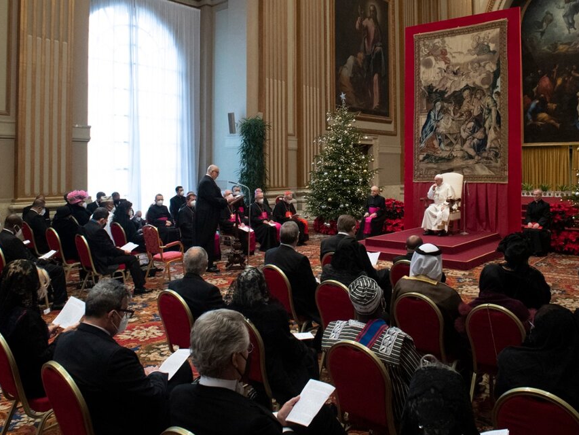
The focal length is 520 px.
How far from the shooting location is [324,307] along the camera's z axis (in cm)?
402

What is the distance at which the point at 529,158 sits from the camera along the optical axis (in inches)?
678

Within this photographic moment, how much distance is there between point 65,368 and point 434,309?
2.26 metres

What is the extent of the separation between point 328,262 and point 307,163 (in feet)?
30.5

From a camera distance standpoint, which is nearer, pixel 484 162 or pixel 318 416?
pixel 318 416

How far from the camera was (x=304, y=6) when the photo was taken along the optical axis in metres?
14.4

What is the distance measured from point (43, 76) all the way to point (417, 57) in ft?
26.0

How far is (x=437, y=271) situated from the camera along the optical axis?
372 cm

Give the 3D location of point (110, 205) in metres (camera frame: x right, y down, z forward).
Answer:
(-3.06, -0.20, 8.94)

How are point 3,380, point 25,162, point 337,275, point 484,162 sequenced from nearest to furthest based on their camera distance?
point 3,380 → point 337,275 → point 25,162 → point 484,162

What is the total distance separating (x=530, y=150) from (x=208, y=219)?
13031 mm

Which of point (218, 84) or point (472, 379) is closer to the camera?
point (472, 379)

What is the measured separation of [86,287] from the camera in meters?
7.41

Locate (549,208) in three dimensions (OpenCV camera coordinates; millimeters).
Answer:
(5282, -186, 10438)

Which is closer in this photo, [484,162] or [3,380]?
[3,380]

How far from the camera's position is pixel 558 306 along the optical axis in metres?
2.30

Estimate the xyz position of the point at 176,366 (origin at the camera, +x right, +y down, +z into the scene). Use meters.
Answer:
(-0.56, 0.74, 2.58)

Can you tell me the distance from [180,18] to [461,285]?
10320 millimetres

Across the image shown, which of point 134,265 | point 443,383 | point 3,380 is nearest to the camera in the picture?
point 443,383

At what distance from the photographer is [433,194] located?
35.3 feet

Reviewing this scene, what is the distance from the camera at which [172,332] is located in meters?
3.78

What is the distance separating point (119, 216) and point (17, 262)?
649 centimetres

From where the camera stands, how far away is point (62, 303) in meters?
6.40
